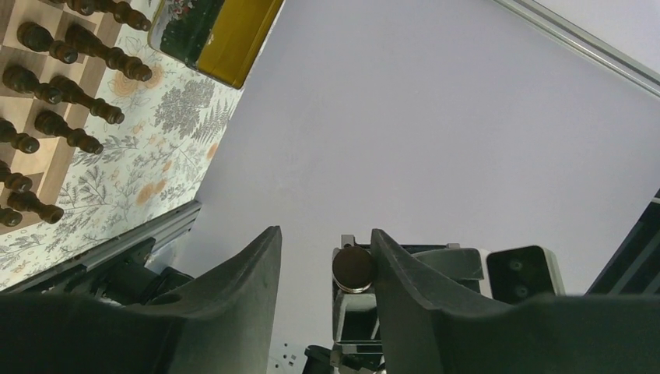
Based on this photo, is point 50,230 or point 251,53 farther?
point 251,53

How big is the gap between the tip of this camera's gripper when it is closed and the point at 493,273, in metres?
0.159

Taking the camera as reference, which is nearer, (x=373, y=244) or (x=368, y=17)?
(x=373, y=244)

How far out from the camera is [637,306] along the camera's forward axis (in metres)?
0.033

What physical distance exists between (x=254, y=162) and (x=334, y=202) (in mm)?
213

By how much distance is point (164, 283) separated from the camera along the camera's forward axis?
20.73 inches

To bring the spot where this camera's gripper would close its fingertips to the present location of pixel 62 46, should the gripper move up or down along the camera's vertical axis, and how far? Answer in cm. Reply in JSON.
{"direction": "up", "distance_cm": 10.4}

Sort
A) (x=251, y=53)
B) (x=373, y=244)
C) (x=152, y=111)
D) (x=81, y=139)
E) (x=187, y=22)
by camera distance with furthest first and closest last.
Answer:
(x=251, y=53)
(x=152, y=111)
(x=187, y=22)
(x=81, y=139)
(x=373, y=244)

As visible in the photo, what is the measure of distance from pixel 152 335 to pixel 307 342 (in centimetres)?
92.8

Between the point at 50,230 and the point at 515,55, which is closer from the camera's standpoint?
the point at 50,230

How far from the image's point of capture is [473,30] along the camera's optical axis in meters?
0.724

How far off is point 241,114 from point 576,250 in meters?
0.878

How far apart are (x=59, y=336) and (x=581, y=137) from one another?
956mm

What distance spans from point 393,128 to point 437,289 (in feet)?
2.374

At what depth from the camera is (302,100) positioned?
768 millimetres

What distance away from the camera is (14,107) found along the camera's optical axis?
0.696ft

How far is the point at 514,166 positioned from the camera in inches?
30.73

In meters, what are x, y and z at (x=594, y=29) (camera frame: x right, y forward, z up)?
(0.564, 0.710, 0.347)

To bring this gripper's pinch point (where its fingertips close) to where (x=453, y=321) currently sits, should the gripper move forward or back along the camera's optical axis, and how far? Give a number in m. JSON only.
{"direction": "back", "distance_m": 0.100}

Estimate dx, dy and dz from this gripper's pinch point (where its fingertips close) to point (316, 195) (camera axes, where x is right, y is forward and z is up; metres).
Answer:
(-0.035, 0.663, 0.008)

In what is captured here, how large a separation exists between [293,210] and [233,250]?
189mm

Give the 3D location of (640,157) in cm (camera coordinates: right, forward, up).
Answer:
(71.7, 76.7, 7.6)

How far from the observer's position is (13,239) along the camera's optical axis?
11.91 inches

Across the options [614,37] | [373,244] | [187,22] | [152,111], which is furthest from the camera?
[614,37]

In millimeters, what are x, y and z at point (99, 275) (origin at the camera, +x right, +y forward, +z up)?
(-329, 468, -120)

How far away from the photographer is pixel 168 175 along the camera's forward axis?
0.554 m

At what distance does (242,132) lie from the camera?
30.96 inches
